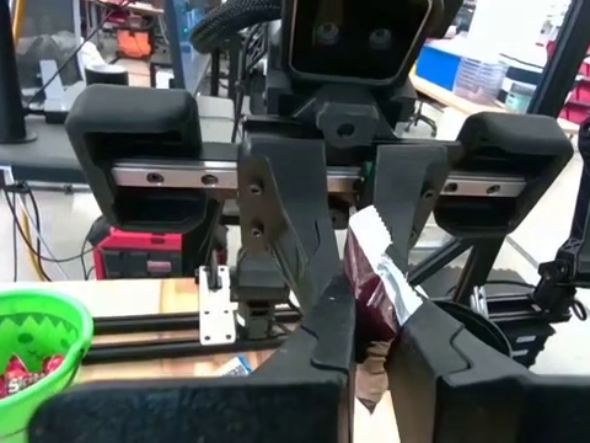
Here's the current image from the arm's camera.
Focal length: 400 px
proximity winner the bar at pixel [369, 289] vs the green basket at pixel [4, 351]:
The bar
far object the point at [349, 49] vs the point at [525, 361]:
The point at [525, 361]
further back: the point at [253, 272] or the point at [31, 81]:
The point at [31, 81]
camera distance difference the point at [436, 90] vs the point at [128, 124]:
213.5 cm
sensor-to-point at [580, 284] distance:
70.6 cm
